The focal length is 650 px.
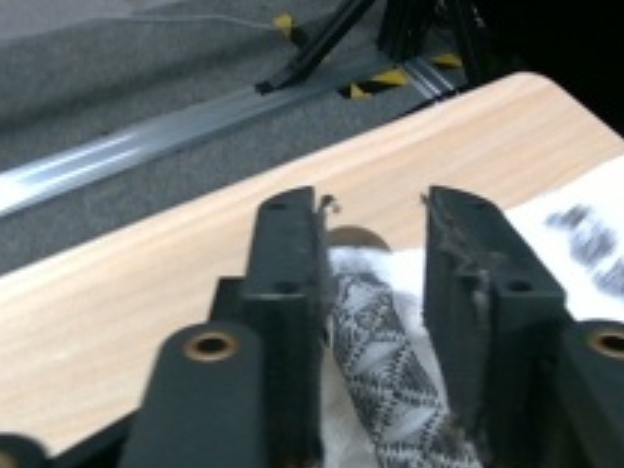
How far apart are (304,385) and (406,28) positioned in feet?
4.651

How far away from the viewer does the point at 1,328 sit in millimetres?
342

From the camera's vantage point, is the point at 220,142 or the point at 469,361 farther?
the point at 220,142

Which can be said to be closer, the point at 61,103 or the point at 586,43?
the point at 586,43

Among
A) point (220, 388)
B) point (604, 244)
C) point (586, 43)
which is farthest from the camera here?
point (586, 43)

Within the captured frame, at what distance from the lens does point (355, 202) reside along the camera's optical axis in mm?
421

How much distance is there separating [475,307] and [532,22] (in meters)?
1.280

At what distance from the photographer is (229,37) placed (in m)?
1.496

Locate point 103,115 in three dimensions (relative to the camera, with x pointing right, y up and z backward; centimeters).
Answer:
(-42.0, 24.0, -130.7)

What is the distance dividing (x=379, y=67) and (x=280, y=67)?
0.742 ft

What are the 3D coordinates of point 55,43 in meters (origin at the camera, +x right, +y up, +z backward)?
(-0.562, 0.419, -1.410)

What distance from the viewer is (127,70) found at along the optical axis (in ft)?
4.556

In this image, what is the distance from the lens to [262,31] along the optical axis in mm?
1521

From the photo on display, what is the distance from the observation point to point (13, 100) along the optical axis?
1.296 metres

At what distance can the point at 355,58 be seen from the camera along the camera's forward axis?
4.840ft

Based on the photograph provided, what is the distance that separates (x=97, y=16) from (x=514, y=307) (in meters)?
1.584

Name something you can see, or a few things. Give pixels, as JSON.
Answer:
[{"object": "striped cloth", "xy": [403, 391]}]

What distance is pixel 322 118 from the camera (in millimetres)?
1383
